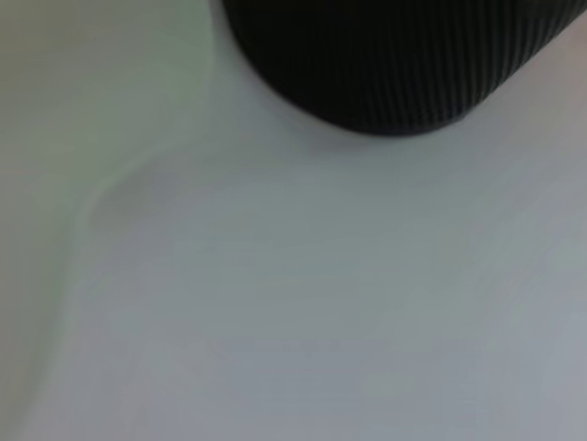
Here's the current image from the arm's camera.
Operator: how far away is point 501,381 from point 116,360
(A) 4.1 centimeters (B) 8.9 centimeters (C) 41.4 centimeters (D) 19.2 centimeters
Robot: (B)
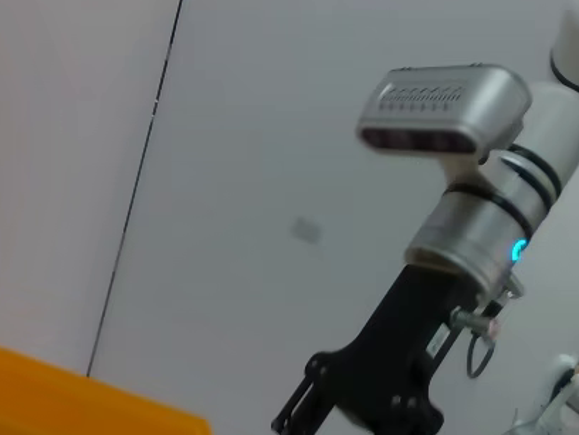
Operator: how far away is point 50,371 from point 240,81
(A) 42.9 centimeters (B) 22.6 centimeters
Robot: (A)
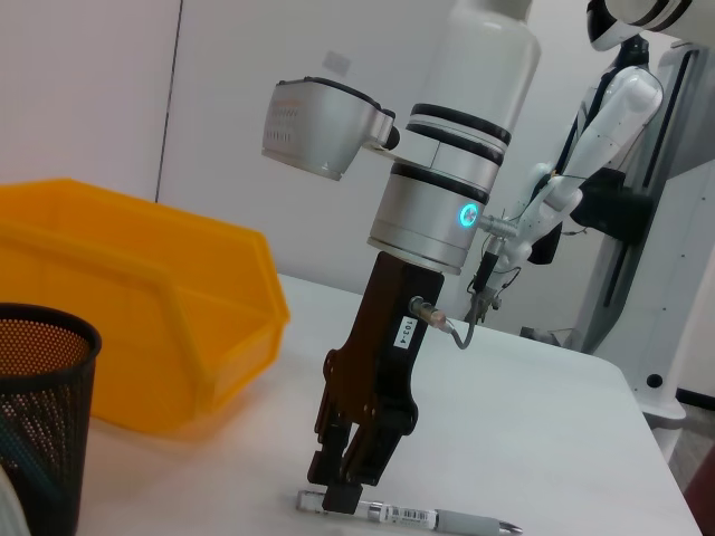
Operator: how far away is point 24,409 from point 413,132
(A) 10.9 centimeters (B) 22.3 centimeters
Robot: (B)
